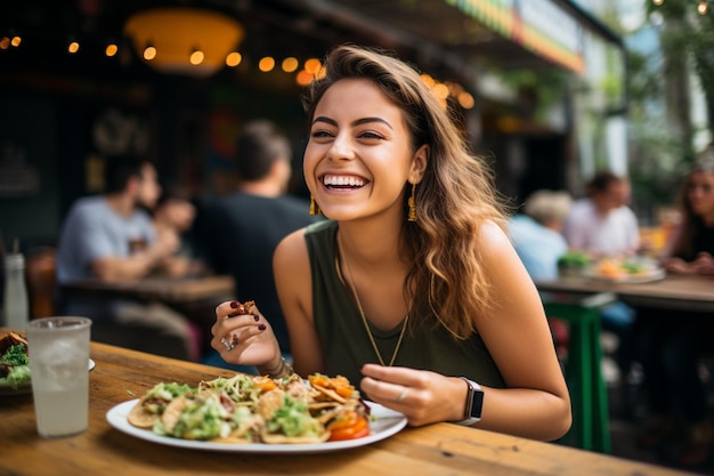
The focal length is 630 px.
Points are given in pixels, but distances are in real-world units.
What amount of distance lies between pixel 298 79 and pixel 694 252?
3514 mm

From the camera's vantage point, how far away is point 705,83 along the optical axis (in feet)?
7.71

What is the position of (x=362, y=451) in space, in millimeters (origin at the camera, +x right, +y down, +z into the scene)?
(9, 389, 1142)

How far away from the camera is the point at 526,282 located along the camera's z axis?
1662 mm

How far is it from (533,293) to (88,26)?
16.6 ft

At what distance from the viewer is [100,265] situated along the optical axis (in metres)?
4.25

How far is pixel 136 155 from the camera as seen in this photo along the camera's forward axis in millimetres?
7281

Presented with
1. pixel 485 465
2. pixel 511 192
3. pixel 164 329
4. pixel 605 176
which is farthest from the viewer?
pixel 511 192

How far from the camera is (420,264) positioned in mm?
1807

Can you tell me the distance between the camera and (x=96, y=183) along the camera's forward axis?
22.9ft

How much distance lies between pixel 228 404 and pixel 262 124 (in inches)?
114

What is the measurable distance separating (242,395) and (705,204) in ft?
11.0

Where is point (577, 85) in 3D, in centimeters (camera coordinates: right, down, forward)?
(448, -311, 1273)

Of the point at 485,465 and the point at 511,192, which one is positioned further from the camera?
the point at 511,192

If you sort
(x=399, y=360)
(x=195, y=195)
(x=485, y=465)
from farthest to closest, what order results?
(x=195, y=195) → (x=399, y=360) → (x=485, y=465)

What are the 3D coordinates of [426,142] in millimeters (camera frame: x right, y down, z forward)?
(202, -281, 1838)

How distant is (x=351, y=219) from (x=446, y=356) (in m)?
0.47

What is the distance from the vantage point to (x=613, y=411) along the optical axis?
15.4 ft

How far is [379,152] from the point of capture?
5.41 feet

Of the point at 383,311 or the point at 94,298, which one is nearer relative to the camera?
the point at 383,311

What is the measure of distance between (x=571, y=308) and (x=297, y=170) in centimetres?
581

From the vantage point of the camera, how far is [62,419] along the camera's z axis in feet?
3.89

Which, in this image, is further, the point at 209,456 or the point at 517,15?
the point at 517,15
